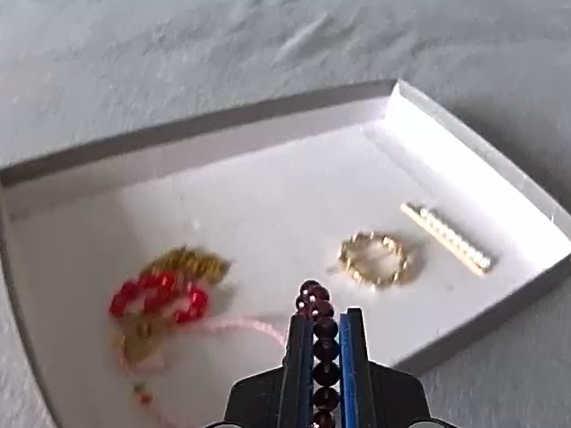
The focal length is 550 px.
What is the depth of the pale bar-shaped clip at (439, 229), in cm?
34.4
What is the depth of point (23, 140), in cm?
33.3
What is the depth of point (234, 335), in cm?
24.9
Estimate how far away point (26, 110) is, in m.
0.36
